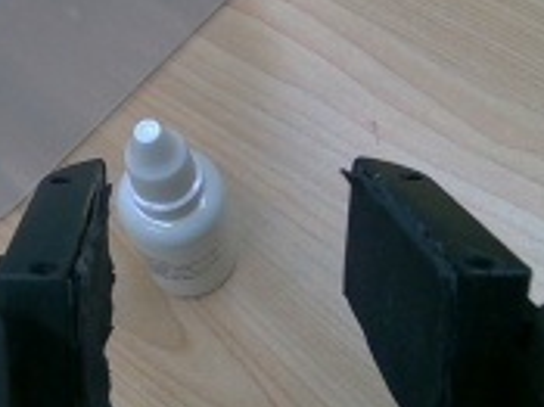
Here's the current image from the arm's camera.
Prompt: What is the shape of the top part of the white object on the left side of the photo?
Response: A tapered cone

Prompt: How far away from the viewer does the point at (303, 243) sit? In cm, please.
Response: 23.0 cm

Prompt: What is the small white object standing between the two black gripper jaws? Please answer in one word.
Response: Bottle

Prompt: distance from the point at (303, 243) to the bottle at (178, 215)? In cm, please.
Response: 6.5 cm

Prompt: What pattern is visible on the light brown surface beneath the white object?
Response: Wood grain

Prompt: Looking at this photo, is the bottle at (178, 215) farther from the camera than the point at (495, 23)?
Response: No

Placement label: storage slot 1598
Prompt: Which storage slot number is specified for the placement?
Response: Slot 1598

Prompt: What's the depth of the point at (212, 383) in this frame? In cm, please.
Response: 21.2 cm

